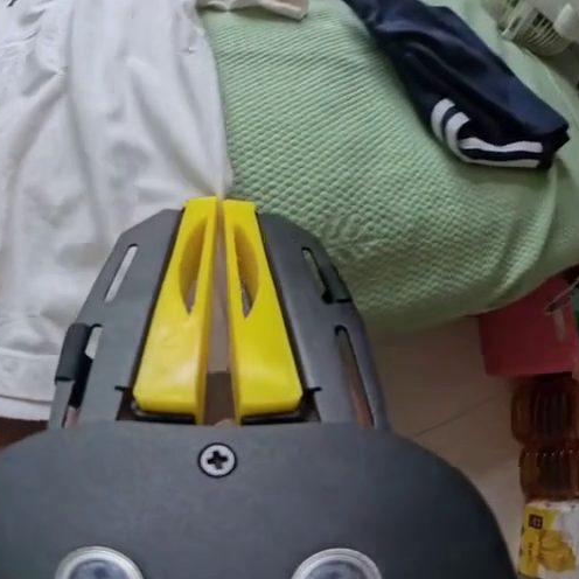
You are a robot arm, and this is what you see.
[INFO] range to the spot at pixel (x=349, y=141): 27 centimeters
[INFO] viewer distance to the spot at pixel (x=23, y=53): 21 centimeters
[INFO] the spot at pixel (x=349, y=141) / the spot at pixel (x=412, y=269) distance: 12 centimeters
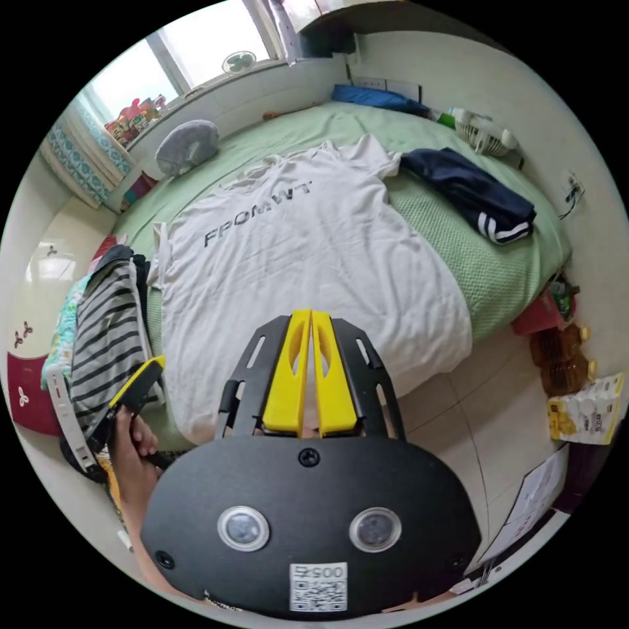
[INFO] range to the spot at pixel (x=420, y=222): 26 centimeters
[INFO] viewer distance to the spot at pixel (x=364, y=318): 24 centimeters
[INFO] the spot at pixel (x=242, y=325) / the spot at pixel (x=364, y=318) distance: 19 centimeters
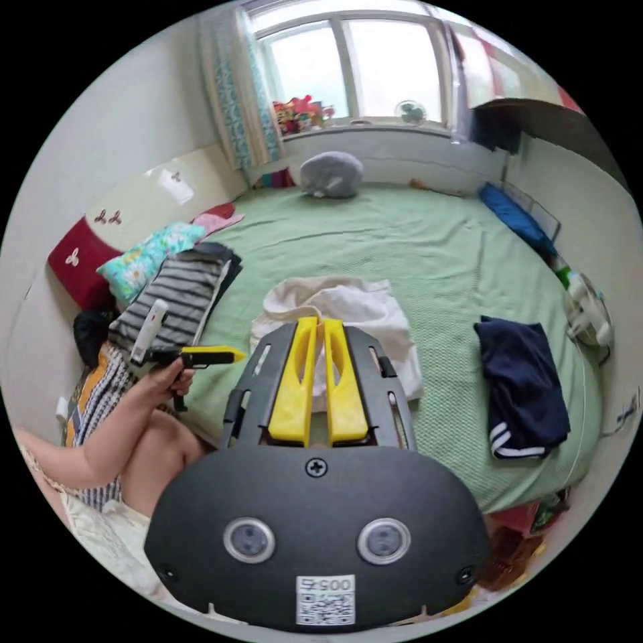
[INFO] range to the spot at pixel (x=267, y=410): 7 centimeters
[INFO] viewer distance to the spot at pixel (x=317, y=166): 84 centimeters
[INFO] the spot at pixel (x=458, y=465) / the spot at pixel (x=461, y=230) distance: 82 centimeters
